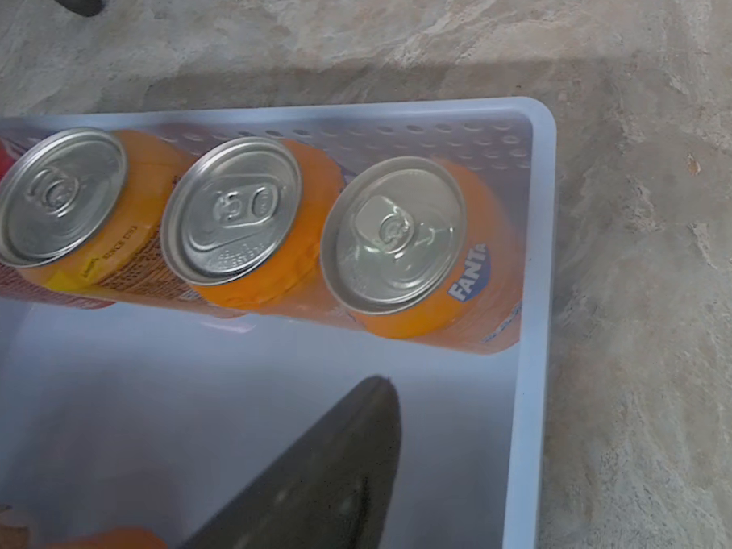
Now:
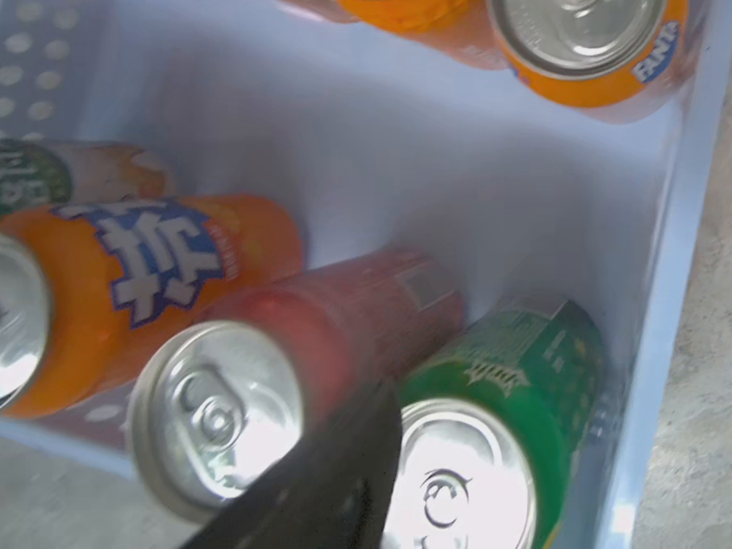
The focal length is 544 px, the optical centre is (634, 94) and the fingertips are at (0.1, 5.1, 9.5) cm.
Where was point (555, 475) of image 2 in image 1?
out of view
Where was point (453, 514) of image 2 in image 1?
out of view
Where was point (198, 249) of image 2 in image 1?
out of view
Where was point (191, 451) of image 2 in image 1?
out of view
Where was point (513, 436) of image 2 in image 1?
out of view
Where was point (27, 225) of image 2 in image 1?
out of view
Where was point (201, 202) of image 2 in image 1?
[61, 546]
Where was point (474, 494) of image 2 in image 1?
out of view
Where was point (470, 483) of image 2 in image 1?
out of view
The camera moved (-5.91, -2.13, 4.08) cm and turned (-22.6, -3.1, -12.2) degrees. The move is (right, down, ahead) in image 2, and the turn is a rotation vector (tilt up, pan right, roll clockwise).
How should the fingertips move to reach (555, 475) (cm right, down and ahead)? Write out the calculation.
Same point in image 1: out of view, so can't triangulate
Depth by eye ≈ 16.0 cm
Right of the camera ≈ -2.3 cm
Down from the camera ≈ 10.4 cm
From the fingertips = (right, down, depth) - fingertips = (-2.3, 10.4, 16.0) - (0.1, 5.1, 9.5) = (-2.4, 5.3, 6.5) cm
Would the fingertips close on that exact spot? no
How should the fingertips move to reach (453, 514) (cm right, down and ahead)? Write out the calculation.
Same point in image 1: out of view, so can't triangulate
Depth by eye ≈ 15.3 cm
Right of the camera ≈ -5.1 cm
Down from the camera ≈ 11.0 cm
From the fingertips = (right, down, depth) - fingertips = (-5.1, 11.0, 15.3) - (0.1, 5.1, 9.5) = (-5.2, 5.9, 5.8) cm
Would the fingertips close on that exact spot? no
